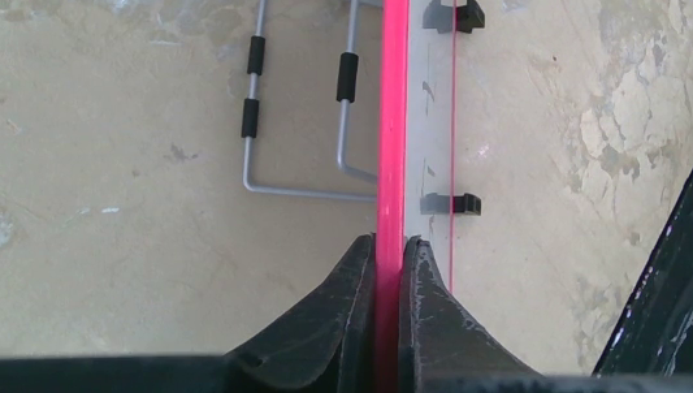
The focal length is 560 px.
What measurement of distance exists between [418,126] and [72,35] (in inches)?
11.96

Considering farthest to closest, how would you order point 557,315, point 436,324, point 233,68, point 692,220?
point 692,220 → point 557,315 → point 233,68 → point 436,324

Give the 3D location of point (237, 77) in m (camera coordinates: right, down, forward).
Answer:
(-0.074, -0.083, 0.394)

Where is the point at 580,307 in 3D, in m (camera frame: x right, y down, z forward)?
(0.200, 0.095, 0.461)

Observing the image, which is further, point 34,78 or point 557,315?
point 557,315

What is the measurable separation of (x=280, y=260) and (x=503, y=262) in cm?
17.8

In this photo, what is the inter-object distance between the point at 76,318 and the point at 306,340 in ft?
1.054

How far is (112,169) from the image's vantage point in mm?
371

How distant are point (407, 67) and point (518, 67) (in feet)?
1.208

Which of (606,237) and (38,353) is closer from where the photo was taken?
(38,353)

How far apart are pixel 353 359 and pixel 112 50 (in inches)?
13.78

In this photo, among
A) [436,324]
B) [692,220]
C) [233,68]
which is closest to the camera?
[436,324]

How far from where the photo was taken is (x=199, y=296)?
0.380 metres

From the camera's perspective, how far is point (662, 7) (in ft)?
1.672

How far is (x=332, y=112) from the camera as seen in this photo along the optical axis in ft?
1.349

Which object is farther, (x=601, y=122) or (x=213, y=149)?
(x=601, y=122)

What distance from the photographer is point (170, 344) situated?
0.374 m

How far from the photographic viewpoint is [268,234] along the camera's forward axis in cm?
39.4

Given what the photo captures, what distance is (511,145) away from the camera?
0.452m

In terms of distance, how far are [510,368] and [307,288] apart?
333 millimetres

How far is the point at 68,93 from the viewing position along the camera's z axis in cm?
36.6

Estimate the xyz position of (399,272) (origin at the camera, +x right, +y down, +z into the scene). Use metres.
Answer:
(0.012, 0.016, 0.120)

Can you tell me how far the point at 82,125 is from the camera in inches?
14.46
